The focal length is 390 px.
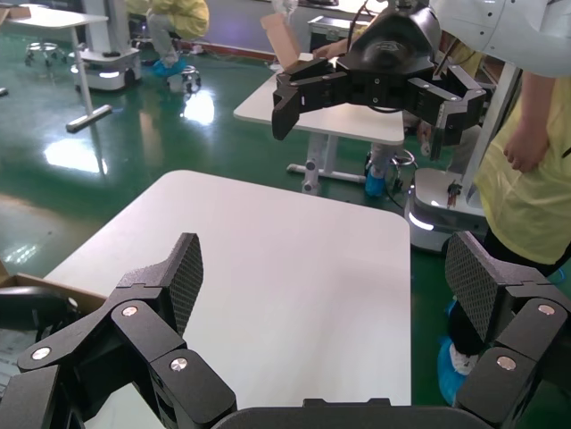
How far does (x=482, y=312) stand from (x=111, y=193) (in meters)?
2.445

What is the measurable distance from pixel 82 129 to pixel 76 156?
1.567 feet

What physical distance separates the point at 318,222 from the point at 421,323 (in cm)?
111.8

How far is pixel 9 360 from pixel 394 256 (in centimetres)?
64.5

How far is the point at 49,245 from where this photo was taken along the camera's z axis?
75.08 inches

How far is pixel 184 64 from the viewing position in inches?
150.16

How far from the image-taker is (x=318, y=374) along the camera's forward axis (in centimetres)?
54.7

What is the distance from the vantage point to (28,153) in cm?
265.2

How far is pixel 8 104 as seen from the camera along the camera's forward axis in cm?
336.7

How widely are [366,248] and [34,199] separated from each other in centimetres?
213.6

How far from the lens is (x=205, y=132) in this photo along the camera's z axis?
10.262 feet

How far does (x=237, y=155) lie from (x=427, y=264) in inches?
60.00

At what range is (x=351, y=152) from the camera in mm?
3033

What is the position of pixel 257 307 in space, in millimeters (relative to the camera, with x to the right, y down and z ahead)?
(-46, 154, 640)

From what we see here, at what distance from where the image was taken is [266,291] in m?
0.669

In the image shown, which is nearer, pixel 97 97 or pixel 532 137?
pixel 532 137

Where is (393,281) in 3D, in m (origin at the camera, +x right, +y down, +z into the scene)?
(0.200, 0.125, 0.715)

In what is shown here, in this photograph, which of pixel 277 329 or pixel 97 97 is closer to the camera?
pixel 277 329

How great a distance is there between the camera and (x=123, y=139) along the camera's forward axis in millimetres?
2921

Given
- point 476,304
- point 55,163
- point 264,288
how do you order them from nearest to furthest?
point 476,304 < point 264,288 < point 55,163

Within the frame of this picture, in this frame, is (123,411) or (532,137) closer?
(123,411)

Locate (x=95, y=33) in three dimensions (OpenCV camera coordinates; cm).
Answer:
(-171.6, -163.2, 354.4)

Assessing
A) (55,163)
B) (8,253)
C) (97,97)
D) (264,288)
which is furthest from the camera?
(97,97)
